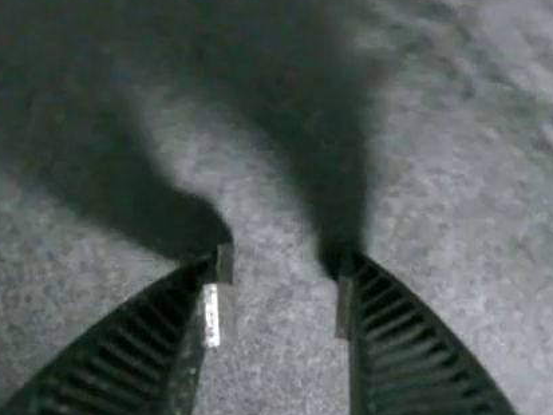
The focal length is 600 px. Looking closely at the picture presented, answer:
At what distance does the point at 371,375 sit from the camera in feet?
0.33

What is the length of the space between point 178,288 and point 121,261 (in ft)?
0.10

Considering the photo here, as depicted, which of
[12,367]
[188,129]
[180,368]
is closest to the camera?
[180,368]

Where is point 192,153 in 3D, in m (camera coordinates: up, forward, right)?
(0.012, 0.129, -0.018)

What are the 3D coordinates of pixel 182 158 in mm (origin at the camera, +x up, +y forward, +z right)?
(11, 130, -20)

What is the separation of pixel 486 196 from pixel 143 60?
7.6 centimetres

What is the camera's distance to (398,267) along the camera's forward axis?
0.14 metres

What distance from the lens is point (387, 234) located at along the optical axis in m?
0.14

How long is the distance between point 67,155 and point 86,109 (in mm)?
12

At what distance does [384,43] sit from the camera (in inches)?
4.46

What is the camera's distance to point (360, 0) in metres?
0.11

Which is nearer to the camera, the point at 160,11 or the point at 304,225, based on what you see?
the point at 160,11

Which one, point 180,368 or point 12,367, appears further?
point 12,367

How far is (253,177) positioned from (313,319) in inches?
1.68

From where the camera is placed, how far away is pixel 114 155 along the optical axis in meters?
0.13

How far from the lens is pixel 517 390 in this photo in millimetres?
155

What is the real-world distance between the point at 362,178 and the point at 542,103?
3.8 centimetres

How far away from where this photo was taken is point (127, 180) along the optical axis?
0.13m

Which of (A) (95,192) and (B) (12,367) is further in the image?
(B) (12,367)

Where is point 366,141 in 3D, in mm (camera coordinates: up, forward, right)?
(14, 126, 19)

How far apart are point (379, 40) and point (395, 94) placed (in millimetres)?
12

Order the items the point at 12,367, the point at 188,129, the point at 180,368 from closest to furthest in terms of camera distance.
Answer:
1. the point at 180,368
2. the point at 188,129
3. the point at 12,367

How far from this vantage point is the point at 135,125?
4.95 inches
